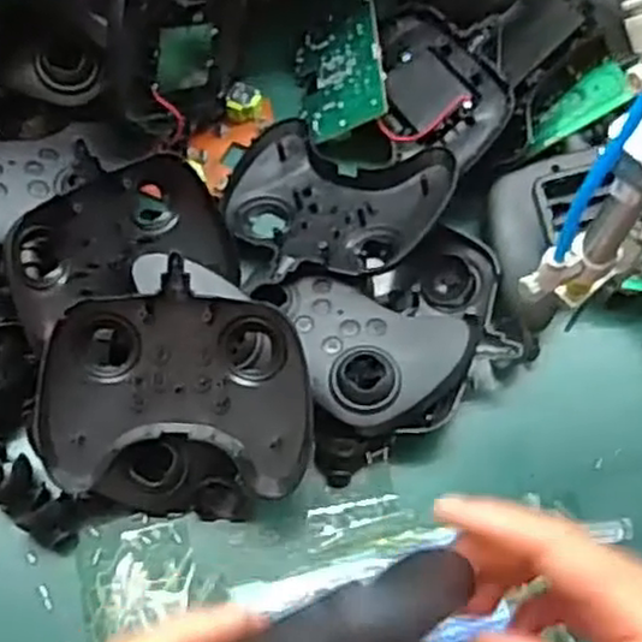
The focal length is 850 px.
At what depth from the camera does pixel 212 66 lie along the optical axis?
49.7 cm

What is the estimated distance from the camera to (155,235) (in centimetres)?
43.9

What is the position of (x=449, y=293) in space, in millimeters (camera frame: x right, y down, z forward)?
(68, -14, 456)

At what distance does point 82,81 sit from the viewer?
1.483 feet

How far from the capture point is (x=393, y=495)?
1.365ft

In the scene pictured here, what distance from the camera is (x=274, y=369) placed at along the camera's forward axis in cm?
39.3

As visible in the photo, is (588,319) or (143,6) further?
(588,319)

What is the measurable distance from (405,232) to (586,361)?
11.7cm

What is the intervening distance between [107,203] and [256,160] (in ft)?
0.36

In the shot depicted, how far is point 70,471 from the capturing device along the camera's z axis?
383 mm

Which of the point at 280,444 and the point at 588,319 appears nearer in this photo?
the point at 280,444

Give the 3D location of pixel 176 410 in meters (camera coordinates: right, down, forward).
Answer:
(-0.069, 0.042, 0.396)

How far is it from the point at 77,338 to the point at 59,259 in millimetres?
47

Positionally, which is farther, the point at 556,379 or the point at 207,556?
the point at 556,379

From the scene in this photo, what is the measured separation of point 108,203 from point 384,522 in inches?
8.11

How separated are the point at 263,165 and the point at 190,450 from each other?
182 mm

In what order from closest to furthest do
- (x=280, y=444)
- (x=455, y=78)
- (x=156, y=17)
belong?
(x=280, y=444) < (x=156, y=17) < (x=455, y=78)

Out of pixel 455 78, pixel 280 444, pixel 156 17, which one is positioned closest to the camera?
pixel 280 444

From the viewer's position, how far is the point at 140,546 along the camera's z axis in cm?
39.8

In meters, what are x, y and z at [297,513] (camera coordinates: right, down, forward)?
(-0.012, 0.094, 0.411)

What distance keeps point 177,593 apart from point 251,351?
4.67 inches

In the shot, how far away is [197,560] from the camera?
0.40m

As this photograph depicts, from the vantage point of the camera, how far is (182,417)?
39.6 centimetres
